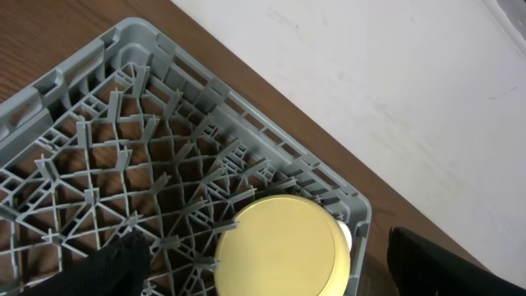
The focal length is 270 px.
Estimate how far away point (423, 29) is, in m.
0.400
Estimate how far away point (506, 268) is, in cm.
76.4
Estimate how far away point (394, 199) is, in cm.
68.1
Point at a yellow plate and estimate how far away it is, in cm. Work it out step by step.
Position in the image: (282, 255)
Endpoints: (218, 245), (346, 245)
Size in pixels = 346 - 218 = 128 px
True size ~ 17.0 cm
Depth = focal length * true size / size in pixels = 270 * 17.0 / 128 = 35.9 cm
